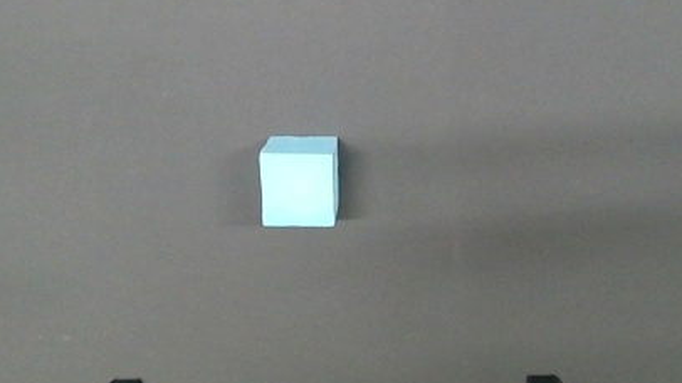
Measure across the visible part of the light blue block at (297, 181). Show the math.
True size ≈ 6.0 cm
Edges: (261, 181), (336, 181)
Apparent size = 336 - 261 = 75 px
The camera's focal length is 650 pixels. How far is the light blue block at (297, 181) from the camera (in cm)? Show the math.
Depth = focal length · true size / apparent size = 650 · 6.0 / 75 = 52.0 cm
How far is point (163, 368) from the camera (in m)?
0.632
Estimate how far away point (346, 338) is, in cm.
62.3
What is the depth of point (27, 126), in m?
0.567
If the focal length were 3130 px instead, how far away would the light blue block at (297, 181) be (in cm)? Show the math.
Depth = focal length · true size / apparent size = 3130 · 6.0 / 75 = 250.4 cm
